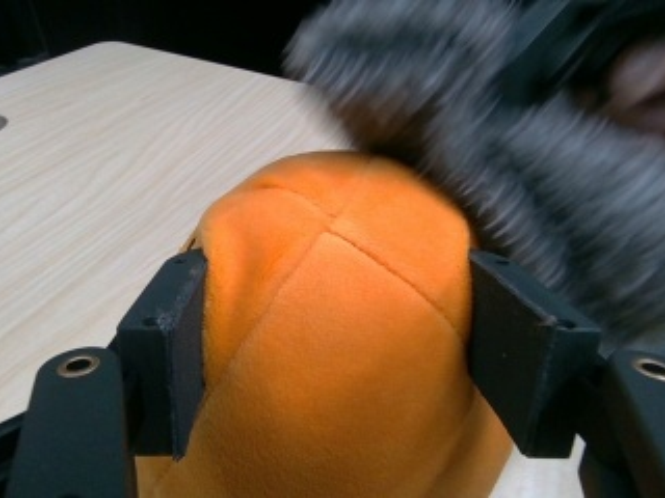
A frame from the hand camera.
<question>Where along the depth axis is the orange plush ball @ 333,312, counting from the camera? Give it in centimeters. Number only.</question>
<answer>8.6</answer>
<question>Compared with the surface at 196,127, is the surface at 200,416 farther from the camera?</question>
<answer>no</answer>
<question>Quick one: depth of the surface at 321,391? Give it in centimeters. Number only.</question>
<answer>8.4</answer>
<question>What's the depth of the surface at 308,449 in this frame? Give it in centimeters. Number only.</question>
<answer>8.3</answer>
